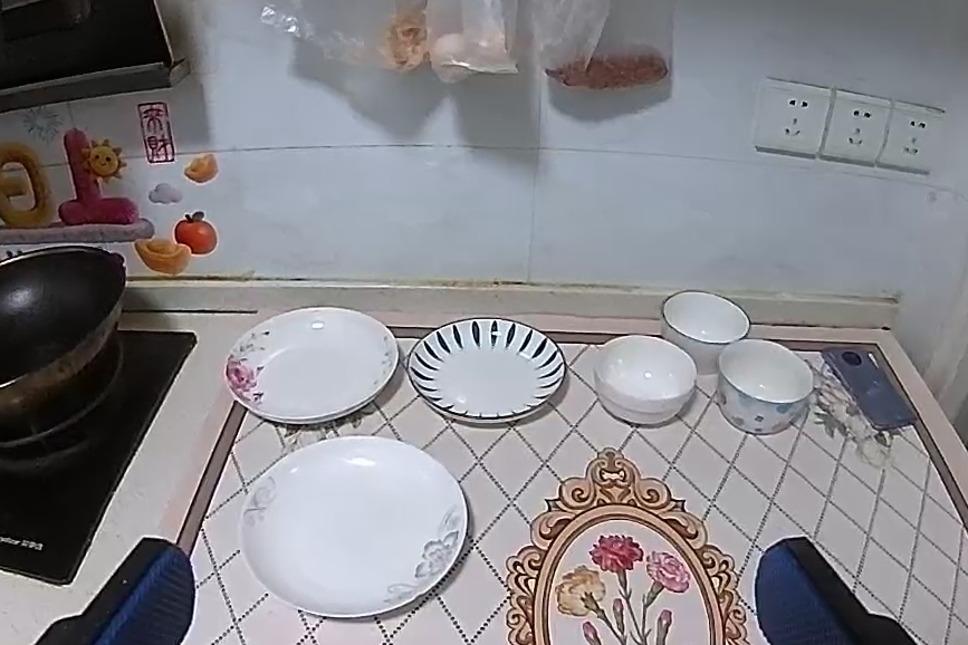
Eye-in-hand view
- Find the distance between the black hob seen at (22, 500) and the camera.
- It's roughly 620 millimetres from the lens.
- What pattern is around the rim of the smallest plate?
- It has a ring of dark stripes pointing in towards the centre.
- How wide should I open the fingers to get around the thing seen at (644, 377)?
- Approximately 118 millimetres.
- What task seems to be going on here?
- It looks like dishes are being sorted or stacked, though no dish is being moved yet.
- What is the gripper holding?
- The gripper isn't holding anything; its jaws are open and empty.
